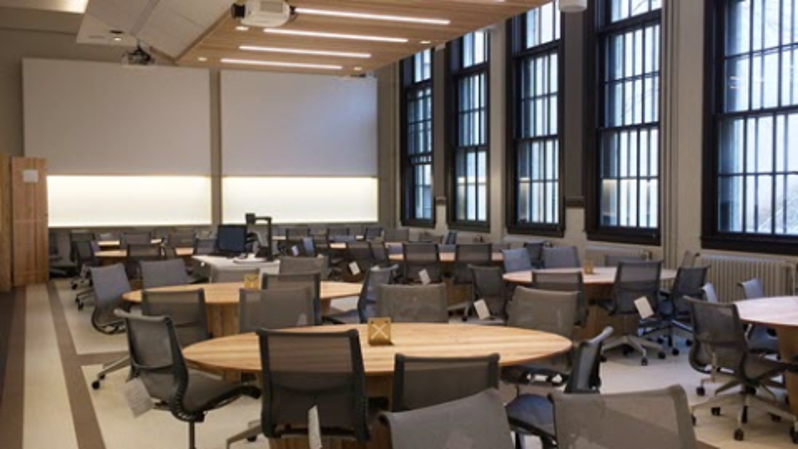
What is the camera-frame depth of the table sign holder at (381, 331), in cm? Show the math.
Edge pixels: (380, 317), (380, 345)
Real span parallel to the image plane ≈ 14.8 cm
Span in pixels = 345 - 317 = 28 px
Focal length ≈ 820 px
Depth = focal length × real span / span in pixels = 820 × 14.8 / 28 = 433.4 cm
